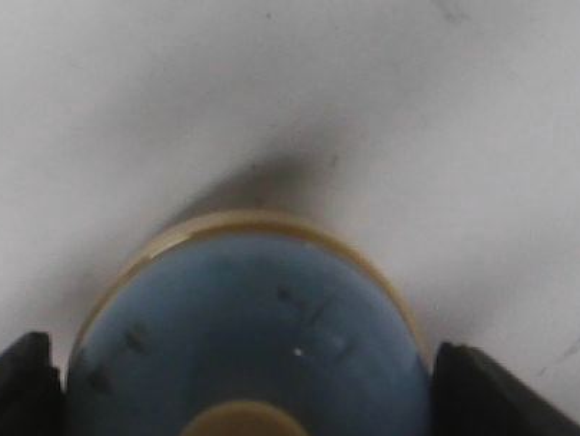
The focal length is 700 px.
quick q: the spot at pixel (x=58, y=224) farther from cam than the spot at pixel (x=162, y=277)? Write 1 for yes and 0 for no.
Answer:
1
the spot near (x=248, y=408) further than 5.6cm from cam
Write 1 for yes and 0 for no.
Answer:
1
Of the spot at pixel (x=186, y=244) and the spot at pixel (x=549, y=168), which one is farther from the camera?
Answer:
The spot at pixel (x=549, y=168)
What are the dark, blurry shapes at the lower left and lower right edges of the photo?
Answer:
They are most likely the fingers of the gripper that the camera is mounted on.
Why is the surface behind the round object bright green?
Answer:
The surface isn't bright green; it is a pale grey or off-white.
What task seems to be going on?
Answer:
The gripper seems to be lined up with a round object, perhaps to grasp or press it.
